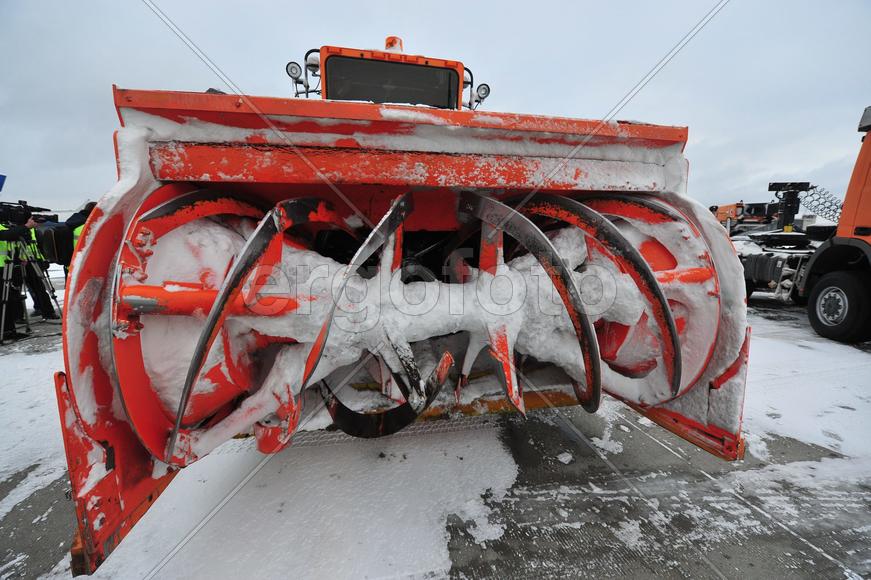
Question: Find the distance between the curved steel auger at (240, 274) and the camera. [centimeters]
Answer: About 180.2 cm.

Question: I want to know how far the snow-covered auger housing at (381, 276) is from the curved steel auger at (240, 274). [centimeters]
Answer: About 62.0 cm.

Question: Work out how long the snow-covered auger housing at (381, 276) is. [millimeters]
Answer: About 3159 mm.

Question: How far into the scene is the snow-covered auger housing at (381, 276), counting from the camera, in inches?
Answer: About 83.2 in.

